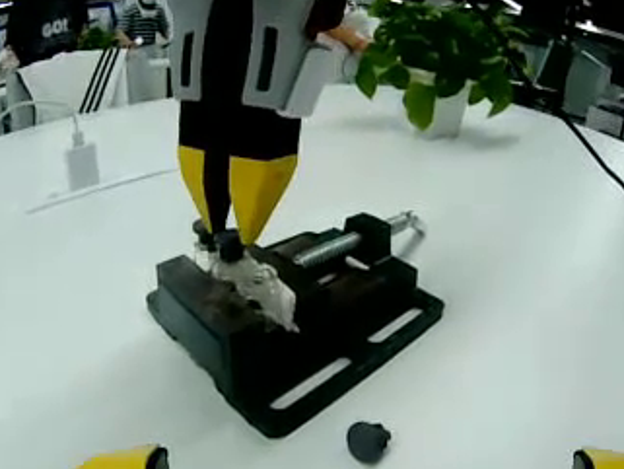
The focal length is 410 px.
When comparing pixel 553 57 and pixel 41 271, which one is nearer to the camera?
pixel 41 271

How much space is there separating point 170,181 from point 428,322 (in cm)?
34.3

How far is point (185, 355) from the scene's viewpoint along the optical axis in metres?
0.216

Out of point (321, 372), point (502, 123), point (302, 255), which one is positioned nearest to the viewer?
point (321, 372)

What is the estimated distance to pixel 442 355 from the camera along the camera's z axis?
0.224 metres

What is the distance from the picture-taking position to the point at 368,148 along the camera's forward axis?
2.084 feet

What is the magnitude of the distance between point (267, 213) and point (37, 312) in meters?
0.191

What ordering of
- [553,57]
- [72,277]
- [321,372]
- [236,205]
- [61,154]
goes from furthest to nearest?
1. [553,57]
2. [61,154]
3. [72,277]
4. [321,372]
5. [236,205]

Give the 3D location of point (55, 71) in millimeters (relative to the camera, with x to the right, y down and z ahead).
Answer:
(-701, -454, 892)

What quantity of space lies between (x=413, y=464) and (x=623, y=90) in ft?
16.752

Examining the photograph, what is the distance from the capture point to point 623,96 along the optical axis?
3460mm

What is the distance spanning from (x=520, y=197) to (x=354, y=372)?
1.331ft

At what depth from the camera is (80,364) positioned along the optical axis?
0.201 meters

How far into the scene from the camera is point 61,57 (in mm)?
908

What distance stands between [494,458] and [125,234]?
330 millimetres

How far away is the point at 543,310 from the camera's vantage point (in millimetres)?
269

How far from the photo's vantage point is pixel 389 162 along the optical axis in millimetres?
570

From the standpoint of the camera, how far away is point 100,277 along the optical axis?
280mm

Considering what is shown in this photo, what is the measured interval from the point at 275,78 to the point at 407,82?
2.104 ft

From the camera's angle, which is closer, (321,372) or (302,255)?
(321,372)

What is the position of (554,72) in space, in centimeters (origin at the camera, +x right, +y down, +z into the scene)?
(117.3, -84.9, 168.4)

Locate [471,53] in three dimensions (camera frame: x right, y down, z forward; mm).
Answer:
(280, -341, 666)

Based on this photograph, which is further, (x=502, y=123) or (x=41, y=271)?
(x=502, y=123)
